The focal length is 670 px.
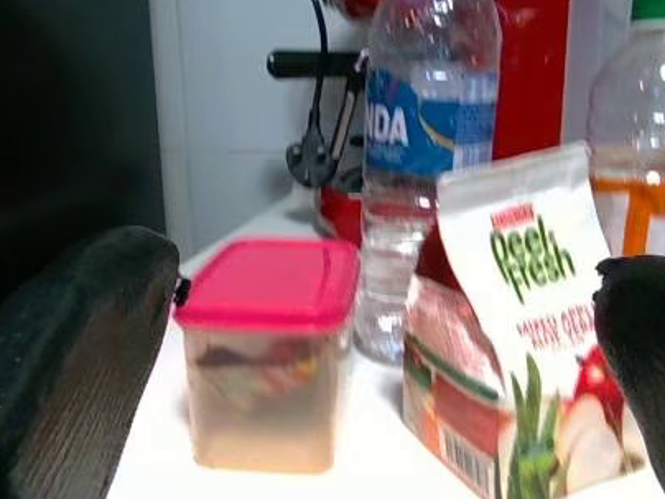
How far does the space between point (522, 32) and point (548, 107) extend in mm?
58

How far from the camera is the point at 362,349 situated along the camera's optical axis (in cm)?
34.5

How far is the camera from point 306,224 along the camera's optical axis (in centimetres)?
63.8

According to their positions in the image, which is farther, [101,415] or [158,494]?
[158,494]

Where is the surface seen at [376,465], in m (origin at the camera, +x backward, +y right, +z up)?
(-0.259, 0.016, -0.081)

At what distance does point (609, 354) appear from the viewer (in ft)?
0.330

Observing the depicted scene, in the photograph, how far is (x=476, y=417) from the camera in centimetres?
23.0

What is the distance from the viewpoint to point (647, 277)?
0.088 m

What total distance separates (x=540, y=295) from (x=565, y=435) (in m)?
0.047

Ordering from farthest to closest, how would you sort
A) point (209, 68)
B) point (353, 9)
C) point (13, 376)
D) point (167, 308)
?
1. point (209, 68)
2. point (353, 9)
3. point (167, 308)
4. point (13, 376)

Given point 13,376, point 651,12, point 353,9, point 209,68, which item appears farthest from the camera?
point 209,68

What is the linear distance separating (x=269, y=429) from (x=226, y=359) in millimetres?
32

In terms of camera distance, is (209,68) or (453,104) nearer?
(453,104)

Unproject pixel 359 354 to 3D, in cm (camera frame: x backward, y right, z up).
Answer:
(-34.5, 1.4, -5.3)

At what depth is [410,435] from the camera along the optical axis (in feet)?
0.907

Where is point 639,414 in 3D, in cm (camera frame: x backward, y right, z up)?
(-9.3, 4.2, -2.2)

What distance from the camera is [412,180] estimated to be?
30.6 centimetres

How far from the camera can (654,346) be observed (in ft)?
0.281

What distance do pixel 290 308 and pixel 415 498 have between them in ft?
0.264

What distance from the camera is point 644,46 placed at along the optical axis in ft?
0.957

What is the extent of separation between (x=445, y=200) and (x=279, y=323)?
71 mm

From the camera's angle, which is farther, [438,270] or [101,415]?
[438,270]

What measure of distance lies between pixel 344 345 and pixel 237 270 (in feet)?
0.175
